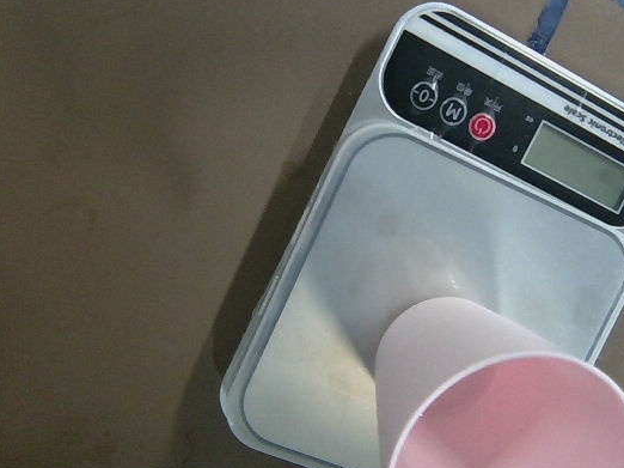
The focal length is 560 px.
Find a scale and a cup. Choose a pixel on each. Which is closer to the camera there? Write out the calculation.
Scale: at (491, 181), depth ~ 23.2 cm
Cup: at (526, 432), depth ~ 20.8 cm
Comparison: 20.8 < 23.2
Answer: cup
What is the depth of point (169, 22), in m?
0.23
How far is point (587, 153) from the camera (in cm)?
25.1
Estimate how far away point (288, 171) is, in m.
0.25
